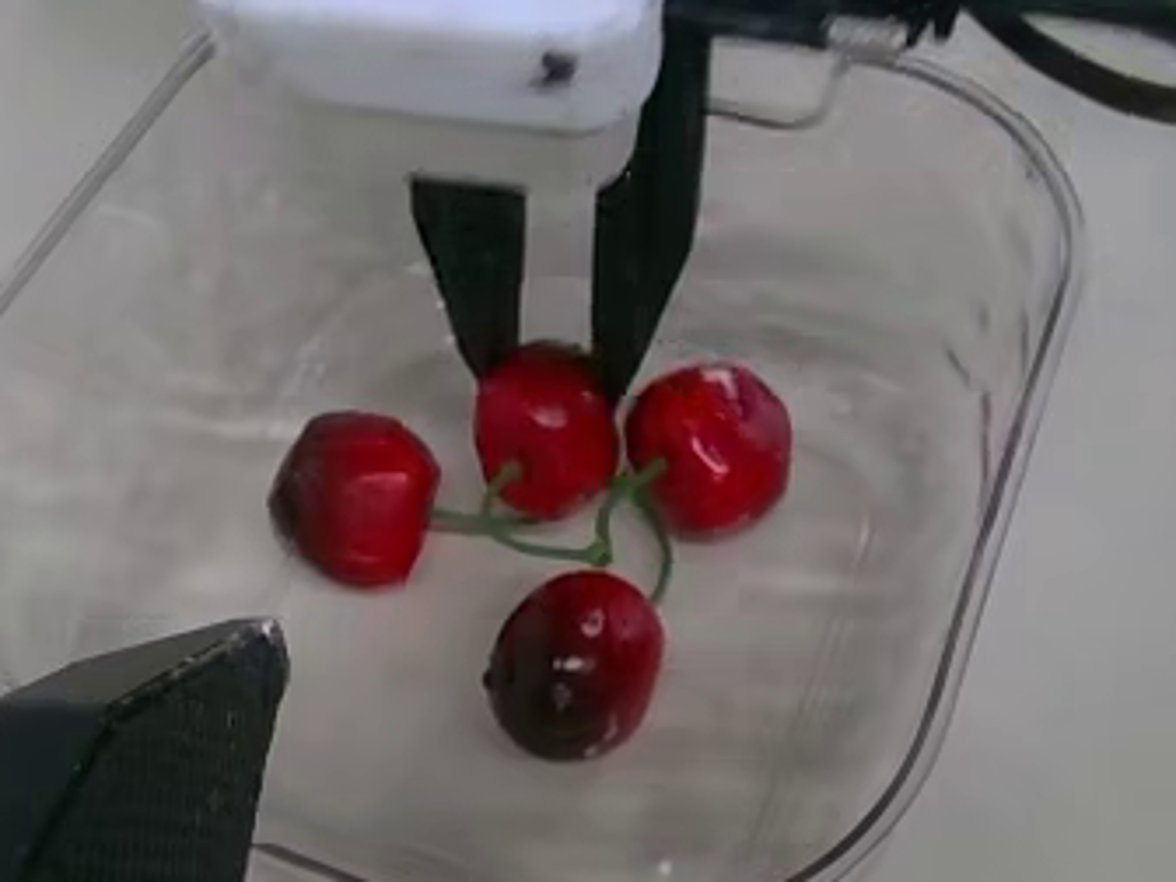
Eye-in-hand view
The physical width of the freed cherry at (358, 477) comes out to three centimetres.
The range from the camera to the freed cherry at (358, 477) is twenty-four centimetres.
